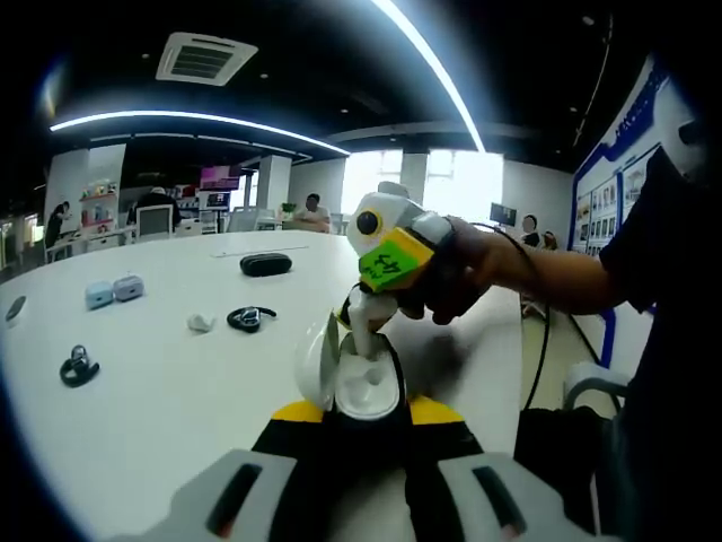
The distance between the lens and the spot at (516, 357) is 0.18m.
Measured from the camera, the spot at (230, 344) is 0.16m away.
Weighing the spot at (364, 379) against the spot at (366, 87) for camera distance, the nearer is the spot at (364, 379).
The segment joining the spot at (516, 357) and the spot at (230, 344) has a length of 0.25m.
The segment joining the spot at (366, 87) and the spot at (216, 439) has a length of 3.63m.
From the camera's viewpoint, the farther of the spot at (216, 439) and the spot at (354, 182) is the spot at (354, 182).
